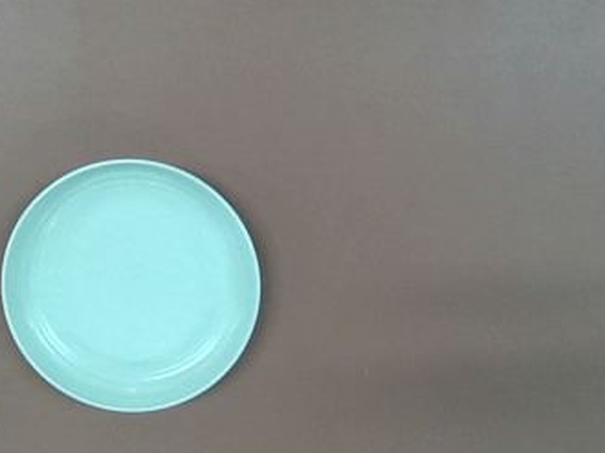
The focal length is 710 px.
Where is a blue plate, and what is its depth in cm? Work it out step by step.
Position in the image: (129, 272)
Endpoints: (2, 286), (259, 286)
Apparent span = 259 − 2 = 257 px
Physical span ≈ 19.8 cm
Distance = focal length × physical span / apparent span = 710 × 19.8 / 257 = 54.7 cm
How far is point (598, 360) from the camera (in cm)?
57.8
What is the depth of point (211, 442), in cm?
59.1
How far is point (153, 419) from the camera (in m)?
0.589
